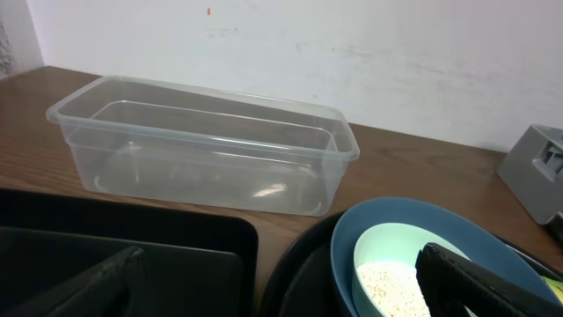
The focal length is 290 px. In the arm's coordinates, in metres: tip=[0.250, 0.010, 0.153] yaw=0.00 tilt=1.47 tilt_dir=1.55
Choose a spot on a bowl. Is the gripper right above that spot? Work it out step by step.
Bowl: pixel (386, 251)
Spot straight below the gripper: below the picture
Error right in the picture ≈ 0.133 m
Error up in the picture ≈ 0.133 m
Picture right, in the arm's axes = (cos(yaw), sin(yaw)) = (cos(0.00), sin(0.00)) = (1.000, 0.000)
Picture up, in the arm's axes = (-sin(yaw), cos(yaw)) = (0.000, 1.000)
Move = error right * picture right + error up * picture up = 0.133 * (1.000, 0.000) + 0.133 * (0.000, 1.000) = (0.133, 0.133) m
Target = tip + move = (0.250, 0.010) + (0.133, 0.133) = (0.383, 0.143) m
Length of the move = sqrt(0.133^2 + 0.133^2) = 0.188 m
Lined up (within 0.02 m)? 0.188 >= 0.02, so no
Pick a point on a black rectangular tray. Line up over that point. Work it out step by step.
Black rectangular tray: pixel (132, 238)
Spot straight below the gripper: below the picture
Error right in the picture ≈ -0.119 m
Error up in the picture ≈ 0.131 m
Picture right, in the arm's axes = (cos(yaw), sin(yaw)) = (cos(0.00), sin(0.00)) = (1.000, 0.000)
Picture up, in the arm's axes = (-sin(yaw), cos(yaw)) = (0.000, 1.000)
Move = error right * picture right + error up * picture up = -0.119 * (1.000, 0.000) + 0.131 * (0.000, 1.000) = (-0.119, 0.131) m
Target = tip + move = (0.250, 0.010) + (-0.119, 0.131) = (0.131, 0.141) m
Length of the move = sqrt((-0.119)^2 + 0.131^2) = 0.177 m
Lined up before moving (within 0.02 m)? 0.177 >= 0.02, so no
